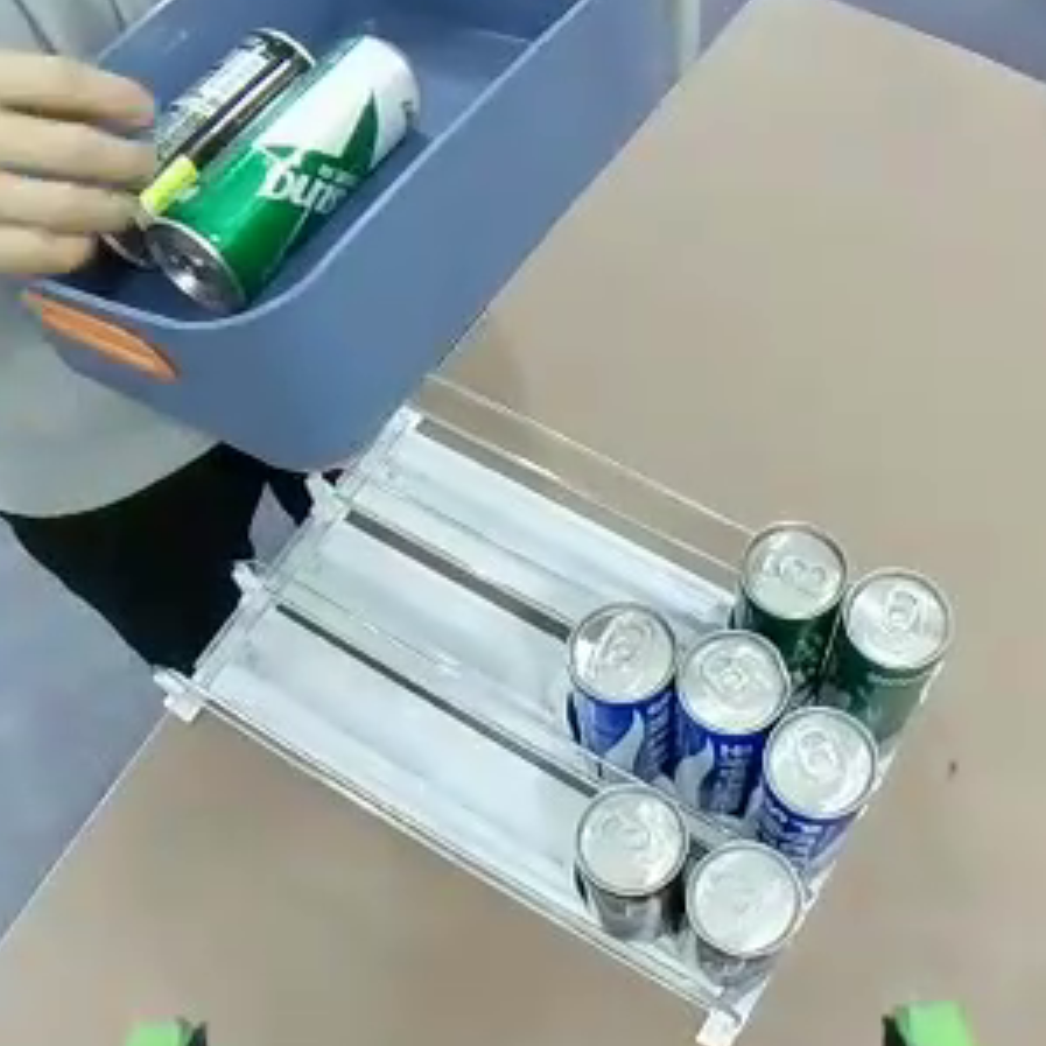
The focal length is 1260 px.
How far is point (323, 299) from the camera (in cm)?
42.3
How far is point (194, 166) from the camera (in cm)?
48.8
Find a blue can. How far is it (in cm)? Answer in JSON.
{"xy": [736, 690], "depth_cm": 56.3}
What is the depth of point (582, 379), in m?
0.802
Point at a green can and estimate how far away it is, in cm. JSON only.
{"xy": [278, 183], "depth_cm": 48.3}
